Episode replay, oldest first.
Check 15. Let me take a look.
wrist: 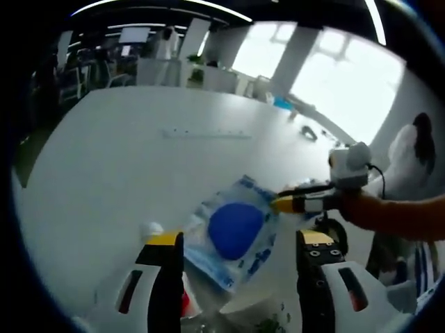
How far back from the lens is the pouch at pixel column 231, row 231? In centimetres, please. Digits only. 21.3
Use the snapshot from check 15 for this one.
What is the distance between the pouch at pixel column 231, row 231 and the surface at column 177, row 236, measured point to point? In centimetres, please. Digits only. 13.1
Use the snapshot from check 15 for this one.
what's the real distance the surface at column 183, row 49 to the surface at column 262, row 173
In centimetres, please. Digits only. 553.2
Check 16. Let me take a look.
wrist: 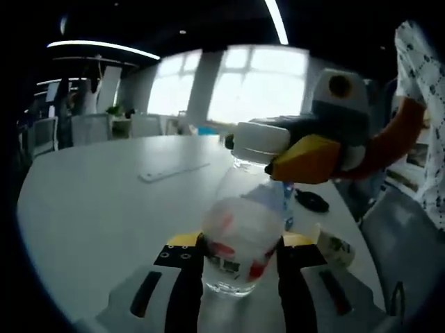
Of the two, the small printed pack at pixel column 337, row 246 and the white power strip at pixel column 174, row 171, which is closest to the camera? small printed pack
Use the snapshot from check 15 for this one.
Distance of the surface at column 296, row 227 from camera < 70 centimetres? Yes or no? yes
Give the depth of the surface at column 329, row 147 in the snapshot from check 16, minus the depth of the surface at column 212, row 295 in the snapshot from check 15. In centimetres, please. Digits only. -6.6
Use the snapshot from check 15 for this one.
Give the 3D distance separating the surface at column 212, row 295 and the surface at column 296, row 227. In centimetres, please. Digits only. 21.1
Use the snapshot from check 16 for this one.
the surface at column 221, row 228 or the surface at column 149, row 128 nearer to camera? surface at column 221, row 228
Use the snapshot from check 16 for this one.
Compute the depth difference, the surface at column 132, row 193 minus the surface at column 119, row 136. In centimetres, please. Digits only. -253.1
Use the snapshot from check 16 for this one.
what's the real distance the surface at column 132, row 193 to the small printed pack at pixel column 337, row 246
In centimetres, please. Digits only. 39.8
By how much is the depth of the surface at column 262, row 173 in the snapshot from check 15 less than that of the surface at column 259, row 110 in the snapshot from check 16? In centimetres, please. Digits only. 211.5
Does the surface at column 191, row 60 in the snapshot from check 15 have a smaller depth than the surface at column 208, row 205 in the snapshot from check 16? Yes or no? no
